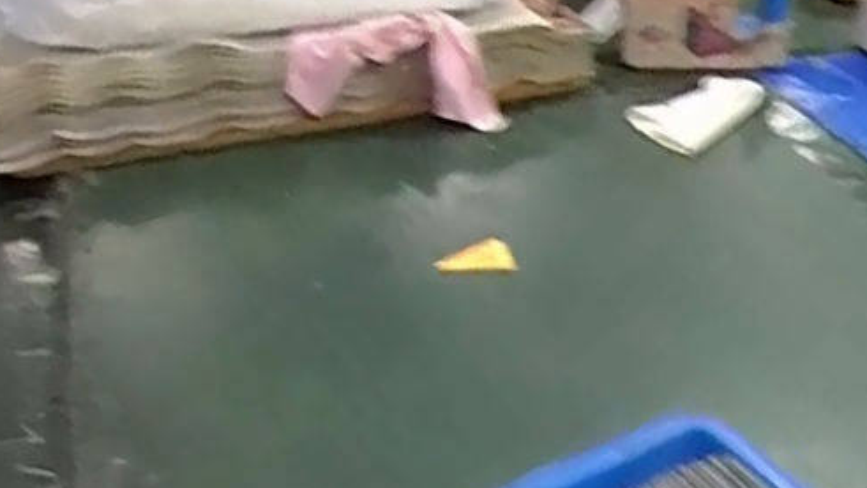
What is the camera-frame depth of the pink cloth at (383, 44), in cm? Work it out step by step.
Edge pixels: (284, 85), (497, 103)
Physical size across the view ≈ 15.5 cm
Apparent size = √((497 − 284)² + (103 − 85)²) = 214 px
Focal length ≈ 1110 px
Distance from the camera = focal length × physical size / apparent size = 1110 × 15.5 / 214 = 80.4 cm
